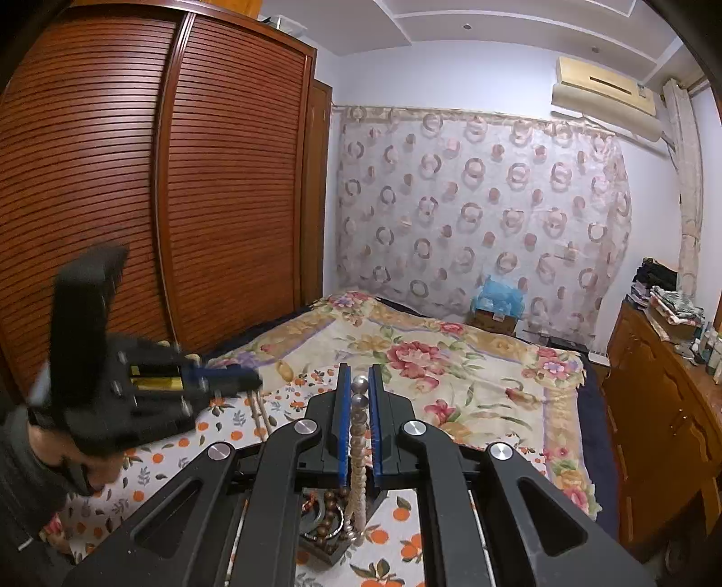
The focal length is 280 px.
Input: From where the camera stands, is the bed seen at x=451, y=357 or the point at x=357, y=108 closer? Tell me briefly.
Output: The bed seen at x=451, y=357 is closer to the camera.
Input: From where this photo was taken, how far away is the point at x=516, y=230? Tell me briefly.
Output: Around 1.67 m.
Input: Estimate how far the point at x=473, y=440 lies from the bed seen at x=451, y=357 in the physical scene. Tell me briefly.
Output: It's about 0.48 m.
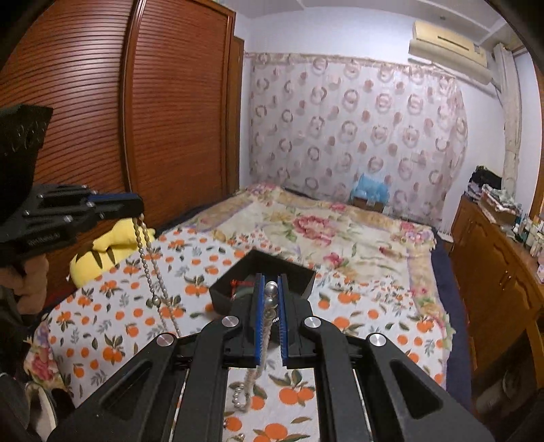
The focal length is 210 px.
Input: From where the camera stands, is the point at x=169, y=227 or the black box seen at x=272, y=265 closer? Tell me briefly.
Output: The black box seen at x=272, y=265 is closer to the camera.
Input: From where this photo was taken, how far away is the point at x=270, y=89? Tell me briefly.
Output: Around 1.89 m.
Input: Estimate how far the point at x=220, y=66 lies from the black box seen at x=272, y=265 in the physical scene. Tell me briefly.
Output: It's about 1.32 m.
